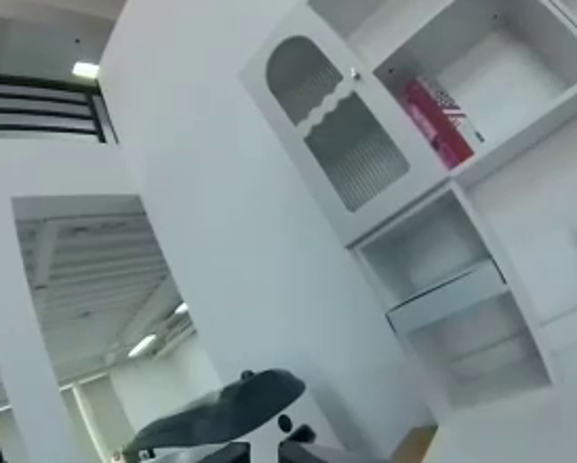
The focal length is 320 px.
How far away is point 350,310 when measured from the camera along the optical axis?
3.581 feet

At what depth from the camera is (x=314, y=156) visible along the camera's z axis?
0.846 metres

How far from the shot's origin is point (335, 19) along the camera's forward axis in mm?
926

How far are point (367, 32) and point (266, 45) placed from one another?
0.337m

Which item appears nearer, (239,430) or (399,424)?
(239,430)

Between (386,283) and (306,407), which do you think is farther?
(306,407)

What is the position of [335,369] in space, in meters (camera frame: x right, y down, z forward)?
(0.184, 0.519, 1.125)

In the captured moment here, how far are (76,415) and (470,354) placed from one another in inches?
299.45

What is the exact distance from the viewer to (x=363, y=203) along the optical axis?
0.772 metres

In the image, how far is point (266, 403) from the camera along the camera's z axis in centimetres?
81.7

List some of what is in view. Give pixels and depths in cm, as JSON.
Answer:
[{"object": "reddish book", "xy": [441, 127], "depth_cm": 72.4}]

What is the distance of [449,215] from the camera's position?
2.847 ft

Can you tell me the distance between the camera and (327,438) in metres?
0.894

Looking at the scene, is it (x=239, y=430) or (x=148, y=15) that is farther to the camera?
(x=148, y=15)

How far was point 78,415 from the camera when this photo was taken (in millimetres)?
5312

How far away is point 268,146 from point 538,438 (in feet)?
4.095

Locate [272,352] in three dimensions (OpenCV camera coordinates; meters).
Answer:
(-0.068, 0.528, 1.320)

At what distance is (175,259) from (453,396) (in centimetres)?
152.6
